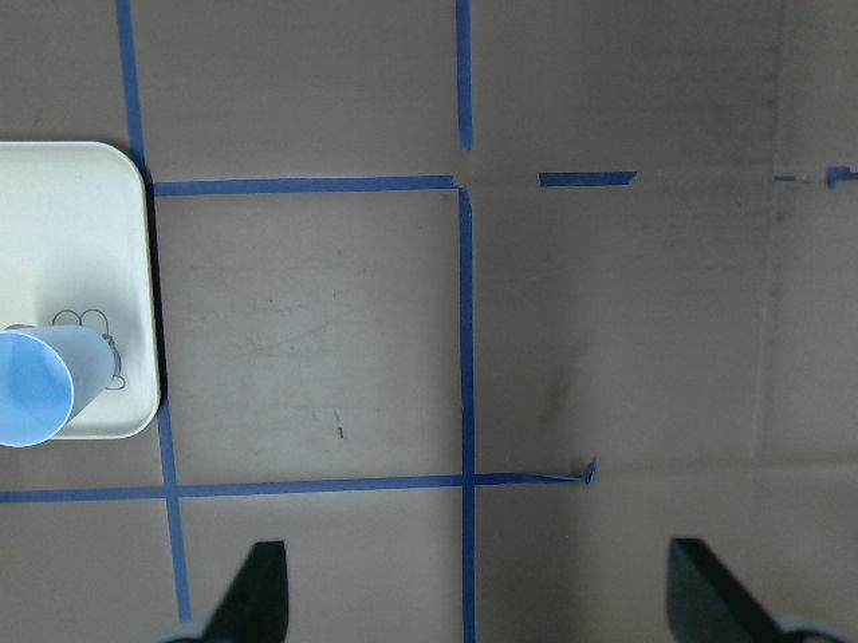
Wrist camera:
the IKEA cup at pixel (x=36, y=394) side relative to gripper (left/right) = Left.
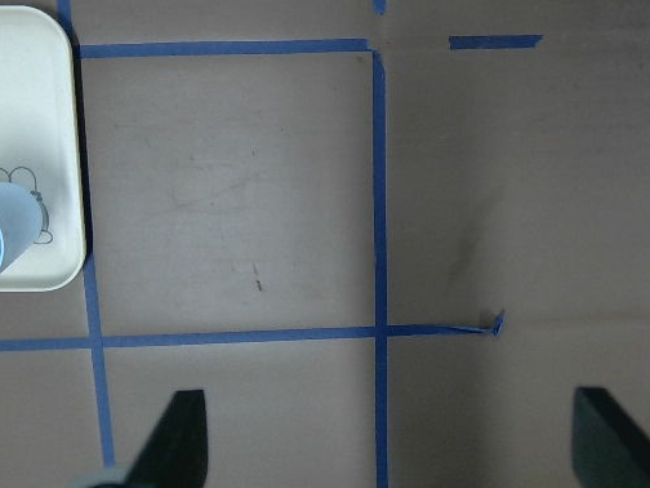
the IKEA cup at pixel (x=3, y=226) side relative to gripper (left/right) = Left.
